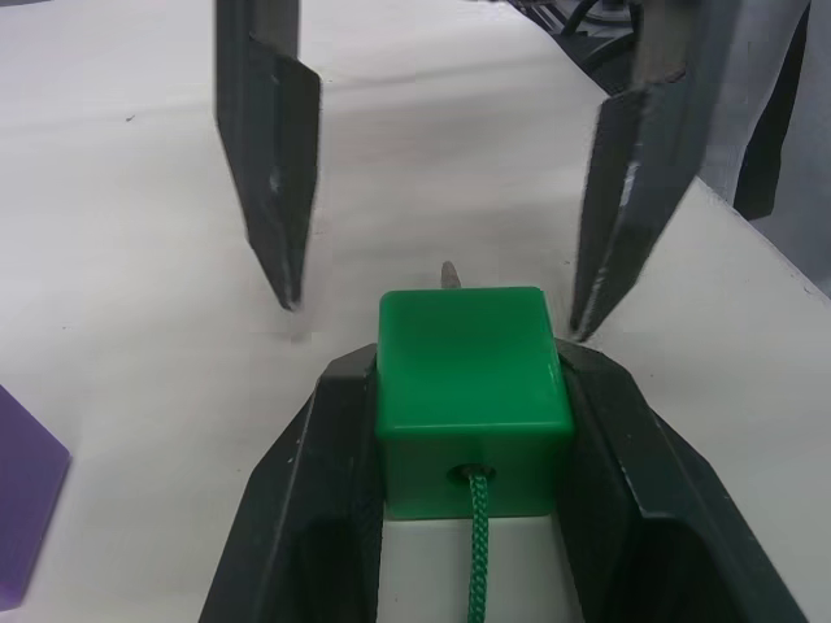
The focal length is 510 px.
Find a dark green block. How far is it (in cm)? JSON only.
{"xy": [473, 388], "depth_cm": 7.4}
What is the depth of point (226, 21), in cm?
8.4
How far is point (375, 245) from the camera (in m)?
0.14
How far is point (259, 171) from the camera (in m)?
0.09
